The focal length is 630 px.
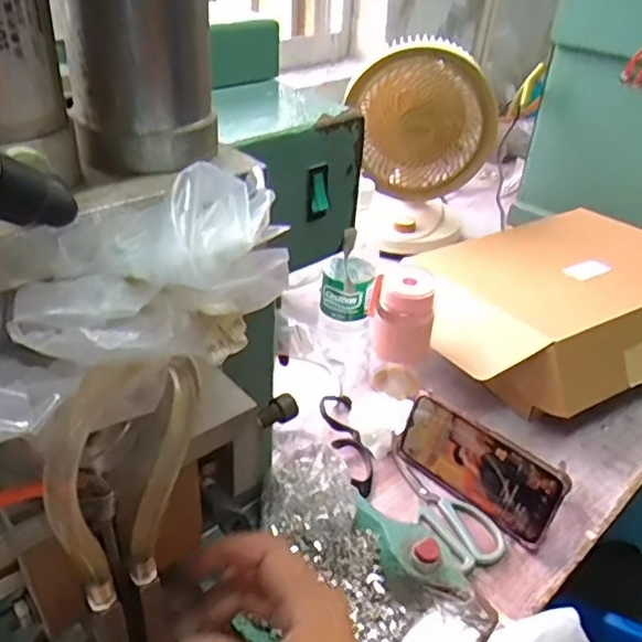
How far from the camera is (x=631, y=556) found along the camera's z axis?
4.686ft

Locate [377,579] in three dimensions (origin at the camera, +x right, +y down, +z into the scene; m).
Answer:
(0.043, 0.196, 0.479)

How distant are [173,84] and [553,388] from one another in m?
0.61

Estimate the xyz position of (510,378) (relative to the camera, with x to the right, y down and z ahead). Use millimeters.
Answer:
(216, 66, 720)

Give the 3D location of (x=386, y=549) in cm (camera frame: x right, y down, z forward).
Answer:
(5.1, 17.9, 49.4)

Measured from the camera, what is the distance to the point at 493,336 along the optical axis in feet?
2.26

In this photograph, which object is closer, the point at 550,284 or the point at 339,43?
the point at 550,284

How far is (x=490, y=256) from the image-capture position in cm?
119.2

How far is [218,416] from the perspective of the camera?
23.6cm

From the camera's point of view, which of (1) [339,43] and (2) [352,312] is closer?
(2) [352,312]

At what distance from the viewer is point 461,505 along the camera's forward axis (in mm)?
617

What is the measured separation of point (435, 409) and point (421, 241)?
44.1 cm

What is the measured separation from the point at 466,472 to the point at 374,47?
1.00 m

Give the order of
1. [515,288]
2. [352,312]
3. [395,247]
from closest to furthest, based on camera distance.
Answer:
[352,312], [395,247], [515,288]

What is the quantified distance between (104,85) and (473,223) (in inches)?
43.05

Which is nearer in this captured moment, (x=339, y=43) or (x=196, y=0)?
(x=196, y=0)

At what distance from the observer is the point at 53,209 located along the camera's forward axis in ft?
0.43

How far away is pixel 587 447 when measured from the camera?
702 millimetres

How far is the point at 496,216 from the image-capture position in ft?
3.86

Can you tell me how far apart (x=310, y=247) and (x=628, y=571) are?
1.41 meters

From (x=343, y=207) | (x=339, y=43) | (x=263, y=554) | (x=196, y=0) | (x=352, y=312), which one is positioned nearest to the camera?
(x=196, y=0)

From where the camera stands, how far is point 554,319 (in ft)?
3.86
